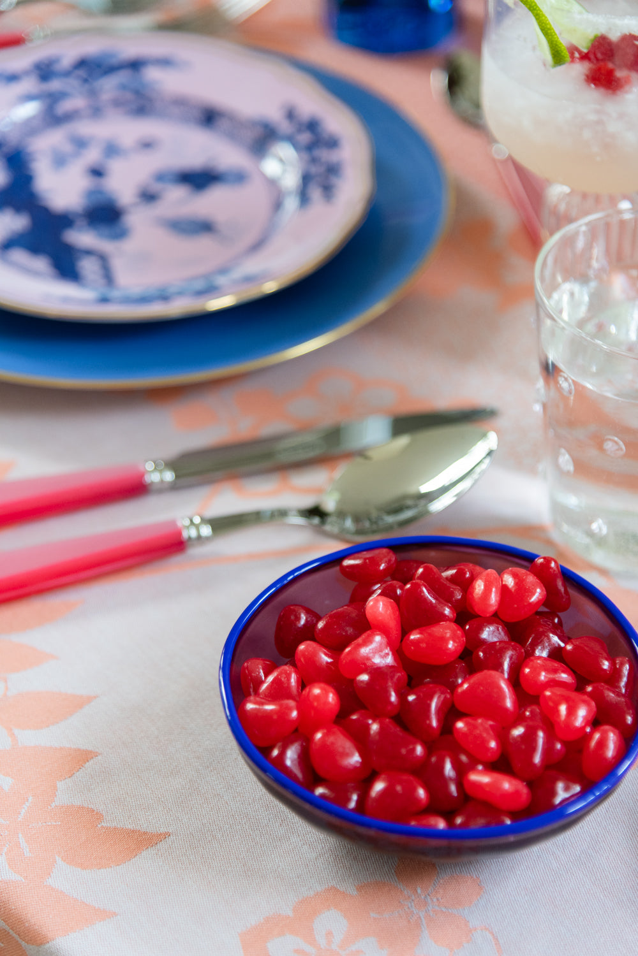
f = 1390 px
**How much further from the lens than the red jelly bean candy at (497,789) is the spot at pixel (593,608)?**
about 6.6 cm

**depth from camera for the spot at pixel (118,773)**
about 41.1 cm

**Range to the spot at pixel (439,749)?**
about 36.8 cm

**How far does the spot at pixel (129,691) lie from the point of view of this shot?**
about 44.0 cm

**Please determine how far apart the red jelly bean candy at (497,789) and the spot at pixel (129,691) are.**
about 13.8 cm

